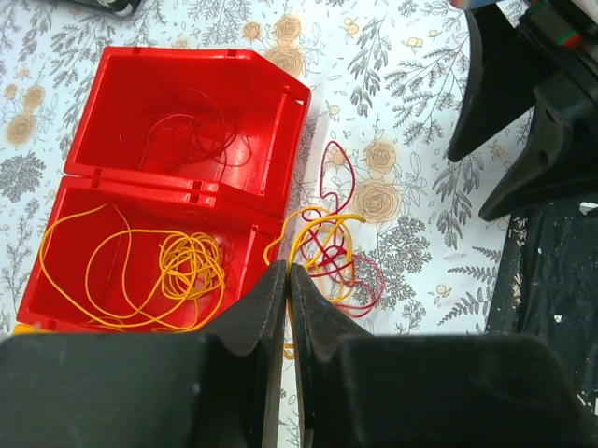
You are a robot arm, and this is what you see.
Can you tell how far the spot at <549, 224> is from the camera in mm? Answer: approximately 293mm
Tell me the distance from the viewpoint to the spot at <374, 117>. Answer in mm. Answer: approximately 338mm
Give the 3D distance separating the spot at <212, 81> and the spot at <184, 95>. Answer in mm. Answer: approximately 48mm
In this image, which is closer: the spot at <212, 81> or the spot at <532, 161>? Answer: the spot at <532, 161>
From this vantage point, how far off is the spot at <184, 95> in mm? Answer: approximately 355mm
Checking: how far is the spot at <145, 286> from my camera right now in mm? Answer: approximately 342mm
